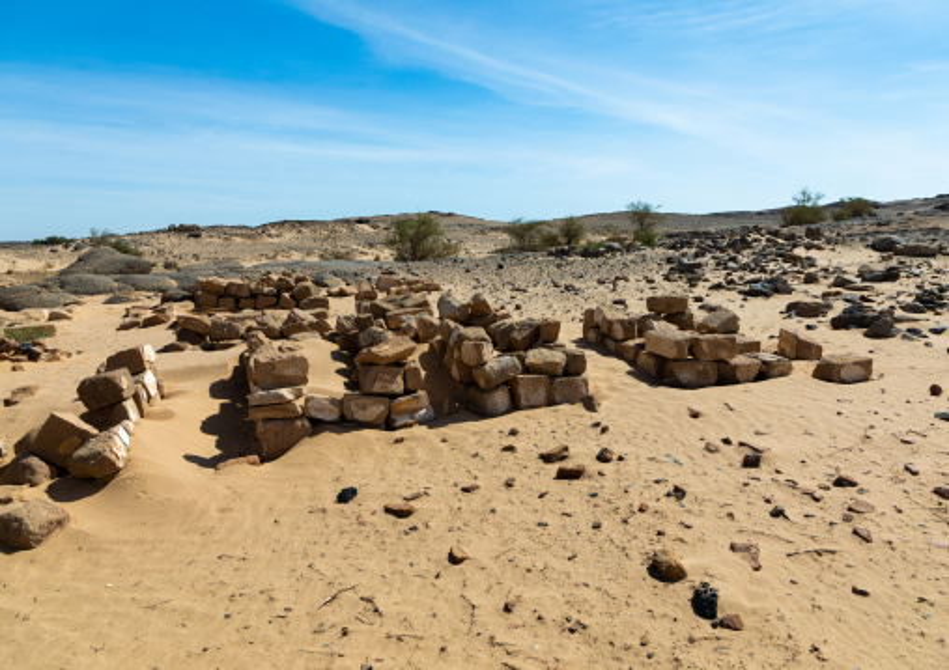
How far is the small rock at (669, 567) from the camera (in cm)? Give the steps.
Edge pixels: (650, 566), (685, 566)
True span: about 22.2 cm
Span in pixels = 685 - 650 = 35 px
Focal length: about 610 px
Depth = focal length * true span / span in pixels = 610 * 22.2 / 35 = 386.9 cm
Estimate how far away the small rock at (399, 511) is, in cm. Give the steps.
Edge pixels: (383, 510), (415, 510)
True span: about 25.2 cm
Span in pixels = 415 - 383 = 32 px
Depth = focal length * true span / span in pixels = 610 * 25.2 / 32 = 480.4 cm
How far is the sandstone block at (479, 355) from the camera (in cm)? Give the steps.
Edge pixels: (460, 353), (493, 353)
True span: about 37.3 cm
Span in pixels = 493 - 460 = 33 px
Depth = focal length * true span / span in pixels = 610 * 37.3 / 33 = 689.5 cm
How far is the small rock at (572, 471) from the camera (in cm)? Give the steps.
Edge pixels: (555, 473), (586, 471)
True span: about 26.0 cm
Span in pixels = sqrt((586 - 555)^2 + (473 - 471)^2) = 31 px
Depth = focal length * true span / span in pixels = 610 * 26.0 / 31 = 511.6 cm
